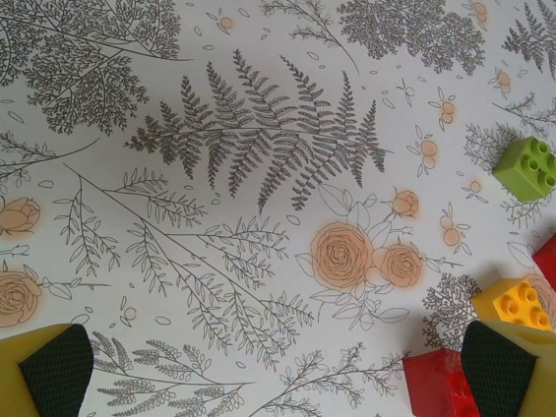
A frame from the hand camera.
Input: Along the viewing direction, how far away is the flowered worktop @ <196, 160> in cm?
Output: 21.6 centimetres
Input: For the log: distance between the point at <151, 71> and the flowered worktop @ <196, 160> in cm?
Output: 5.9 centimetres
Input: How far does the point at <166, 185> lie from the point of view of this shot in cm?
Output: 20.9 centimetres
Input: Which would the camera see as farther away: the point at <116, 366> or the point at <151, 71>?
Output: the point at <151, 71>
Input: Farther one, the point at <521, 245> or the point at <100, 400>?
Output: the point at <521, 245>
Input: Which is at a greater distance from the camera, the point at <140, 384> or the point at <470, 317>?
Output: the point at <470, 317>
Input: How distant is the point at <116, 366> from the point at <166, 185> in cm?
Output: 9.5 centimetres
